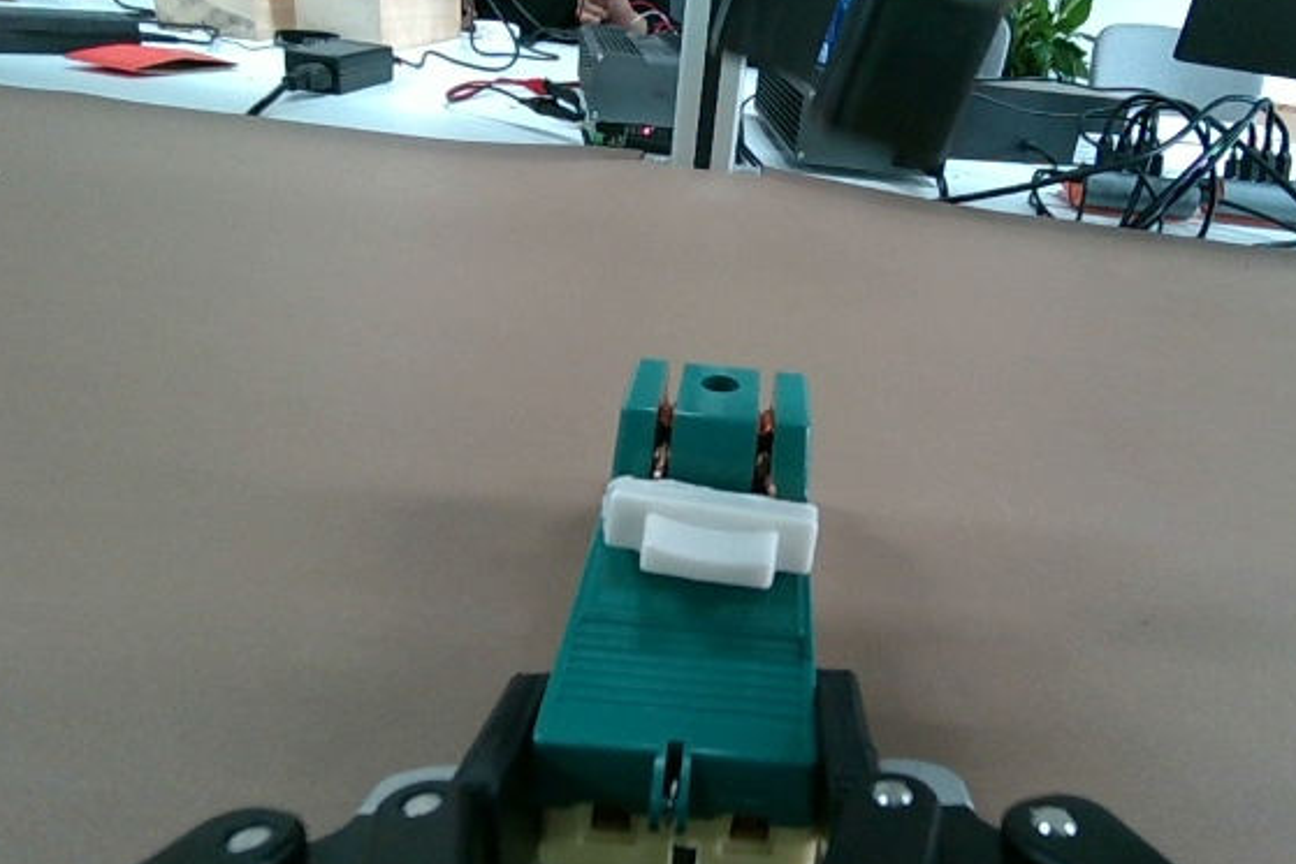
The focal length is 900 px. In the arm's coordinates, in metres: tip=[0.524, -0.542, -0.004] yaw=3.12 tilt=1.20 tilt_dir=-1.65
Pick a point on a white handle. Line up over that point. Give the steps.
White handle: at (705, 533)
Where the gripper would land: (683, 722)
Error right in the picture ~ 0.000 m
Error up in the picture ~ 0.005 m
Picture right, in the arm's axes = (cos(yaw), sin(yaw)) = (cos(3.12), sin(3.12)) = (-1.000, 0.022)
Picture up, in the arm's axes = (-sin(yaw), cos(yaw)) = (-0.022, -1.000)
Move = error right * picture right + error up * picture up = 0.000 * (-1.000, 0.022) + 0.005 * (-0.022, -1.000) = (0.000, -0.005) m
Target = tip + move = (0.524, -0.542) + (0.000, -0.005) = (0.524, -0.547) m
Length of the move = sqrt(0.000**2 + (-0.005)**2) = 0.005 m
Lined up already (within 0.02 m)? 0.005 < 0.02, so yes
